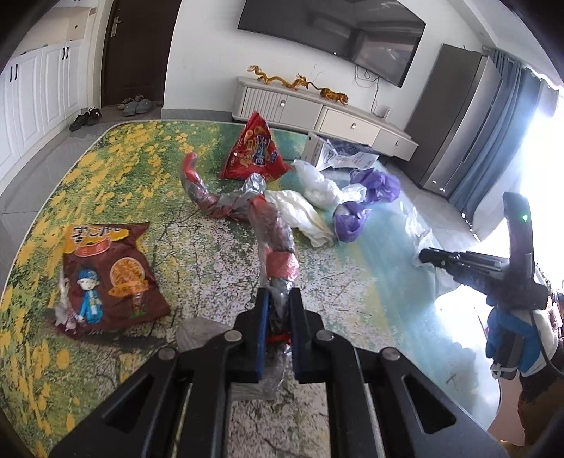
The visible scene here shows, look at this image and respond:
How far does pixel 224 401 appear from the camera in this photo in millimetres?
49

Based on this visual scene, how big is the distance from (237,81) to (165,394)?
183.0cm

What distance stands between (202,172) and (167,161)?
0.057 meters

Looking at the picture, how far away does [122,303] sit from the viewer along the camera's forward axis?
10.9cm

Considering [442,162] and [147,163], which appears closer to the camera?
[147,163]

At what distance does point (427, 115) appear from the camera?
5.219 ft

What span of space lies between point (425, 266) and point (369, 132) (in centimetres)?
177.1

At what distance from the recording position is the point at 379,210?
0.295 metres

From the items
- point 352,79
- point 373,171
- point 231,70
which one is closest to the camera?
point 373,171

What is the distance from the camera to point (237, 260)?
0.174m

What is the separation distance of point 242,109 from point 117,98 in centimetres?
165.4

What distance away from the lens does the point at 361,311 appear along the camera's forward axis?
170 mm

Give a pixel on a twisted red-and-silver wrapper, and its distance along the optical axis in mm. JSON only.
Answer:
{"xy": [271, 229], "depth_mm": 144}

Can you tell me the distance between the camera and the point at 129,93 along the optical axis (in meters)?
1.511

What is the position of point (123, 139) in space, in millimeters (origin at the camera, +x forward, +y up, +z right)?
(261, 162, -255)

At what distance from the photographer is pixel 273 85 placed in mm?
1260

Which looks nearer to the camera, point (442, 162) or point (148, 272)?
point (148, 272)

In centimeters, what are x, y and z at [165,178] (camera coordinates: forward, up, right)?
(22.0, 6.9, -13.2)
